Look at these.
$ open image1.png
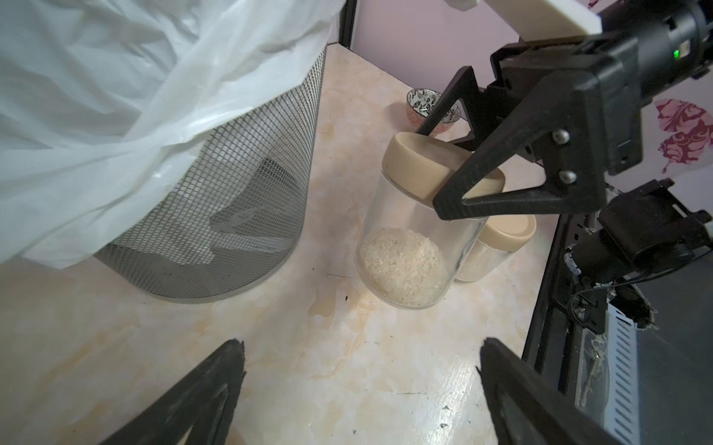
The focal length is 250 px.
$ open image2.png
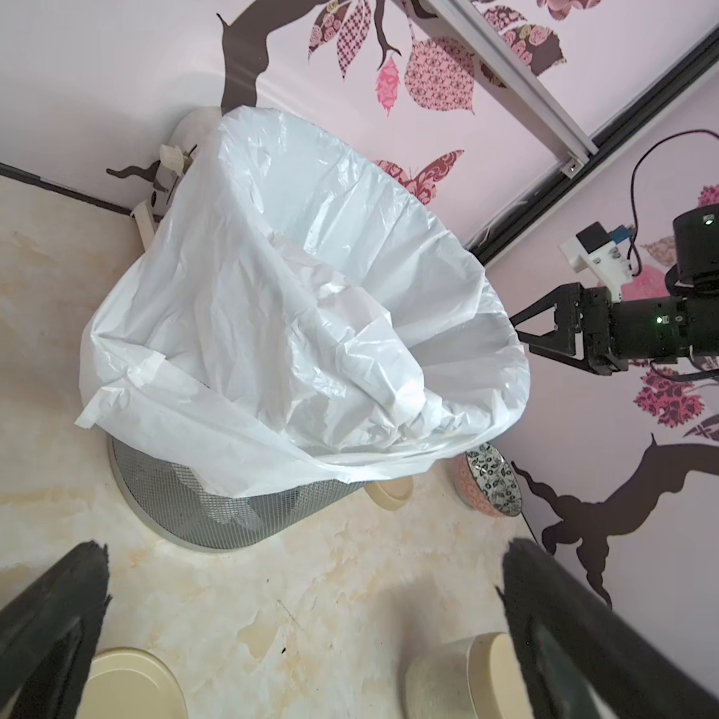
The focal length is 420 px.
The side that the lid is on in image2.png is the left.
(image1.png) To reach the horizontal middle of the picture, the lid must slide left.
